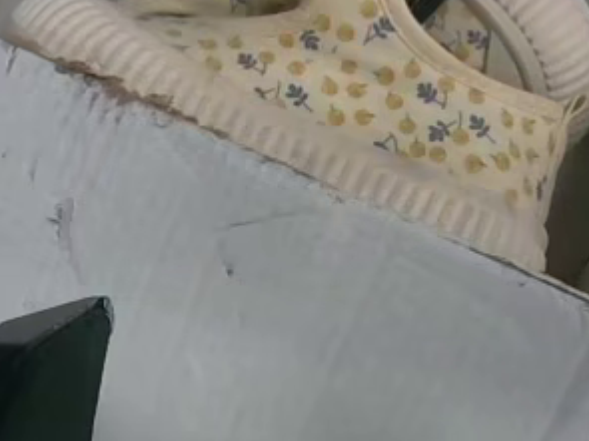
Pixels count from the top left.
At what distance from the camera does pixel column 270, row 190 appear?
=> 16.2 centimetres.
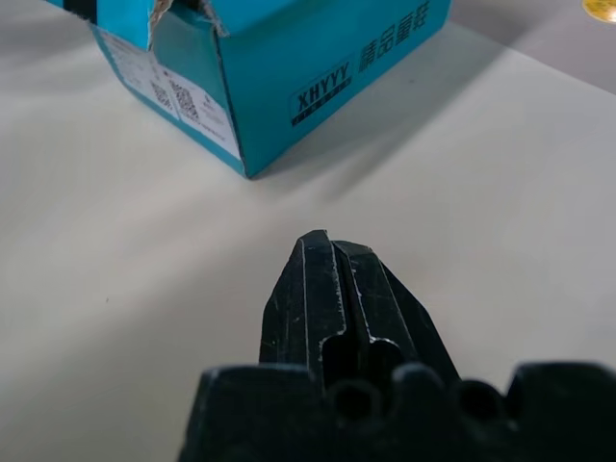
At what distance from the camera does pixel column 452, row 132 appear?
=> 21.5 centimetres.
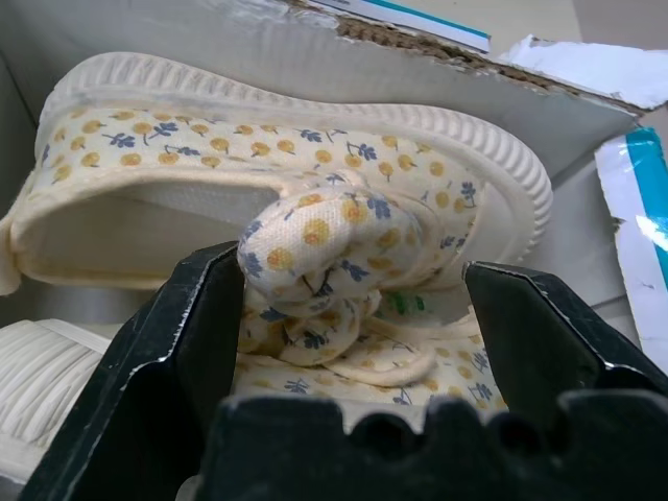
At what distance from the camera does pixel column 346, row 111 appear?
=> 12.6 centimetres.
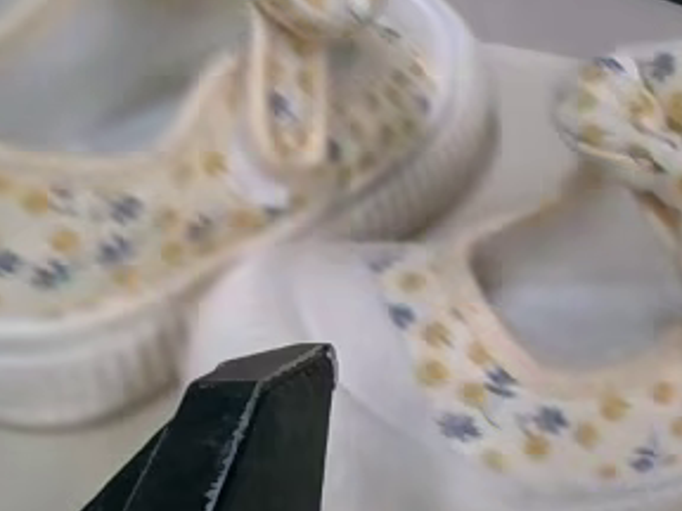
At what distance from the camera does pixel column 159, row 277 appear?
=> 20.7 centimetres.
